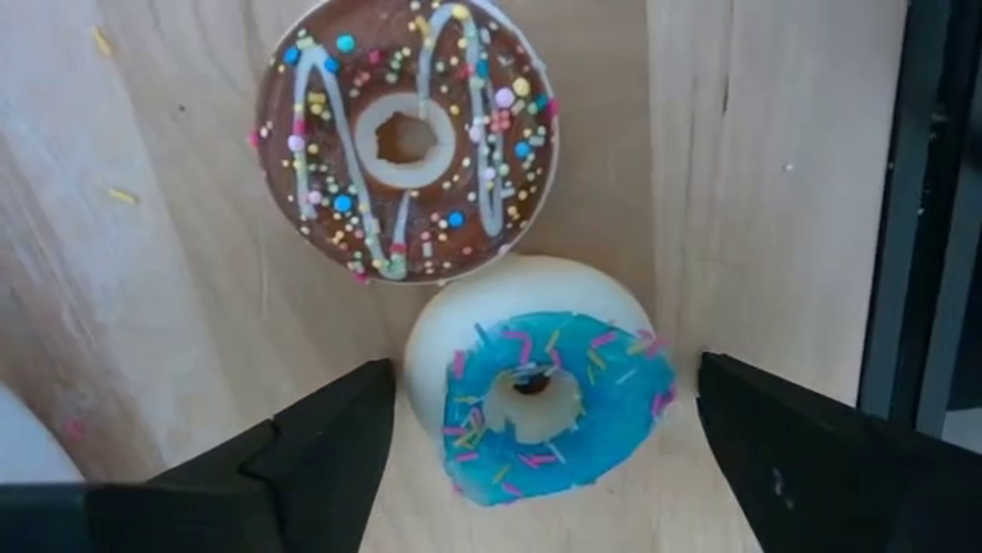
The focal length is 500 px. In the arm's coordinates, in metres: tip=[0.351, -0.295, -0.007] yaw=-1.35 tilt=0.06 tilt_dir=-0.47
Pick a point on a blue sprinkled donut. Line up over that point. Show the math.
Blue sprinkled donut: at (536, 386)
Spot straight below the gripper: (540, 368)
Gap right in the picture ≈ -0.003 m
Gap up in the picture ≈ 0.002 m
Picture right, in the arm's axes = (cos(yaw), sin(yaw)) = (cos(-1.35), sin(-1.35)) = (0.219, -0.976)
Picture up, in the arm's axes = (-sin(yaw), cos(yaw)) = (0.976, 0.219)
Move = gap right · picture right + gap up · picture up = -0.003 · (0.219, -0.976) + 0.002 · (0.976, 0.219) = (0.001, 0.003) m
New position = tip + move = (0.351, -0.295) + (0.001, 0.003) = (0.352, -0.292) m
Distance to move = √(0.001² + 0.003²) = 0.003 m
Lined up before the move (within 0.02 m)? 0.003 < 0.02, so yes
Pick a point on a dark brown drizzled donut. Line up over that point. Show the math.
Dark brown drizzled donut: at (402, 140)
Spot straight below the gripper: (540, 368)
Gap right in the picture ≈ -0.026 m
Gap up in the picture ≈ 0.049 m
Picture right, in the arm's axes = (cos(yaw), sin(yaw)) = (cos(-1.35), sin(-1.35)) = (0.219, -0.976)
Picture up, in the arm's axes = (-sin(yaw), cos(yaw)) = (0.976, 0.219)
Move = gap right · picture right + gap up · picture up = -0.026 · (0.219, -0.976) + 0.049 · (0.976, 0.219) = (0.042, 0.036) m
New position = tip + move = (0.351, -0.295) + (0.042, 0.036) = (0.393, -0.259) m
Distance to move = √(0.042² + 0.036²) = 0.055 m
Lined up before the move (within 0.02 m)? 0.055 ≥ 0.02, so no
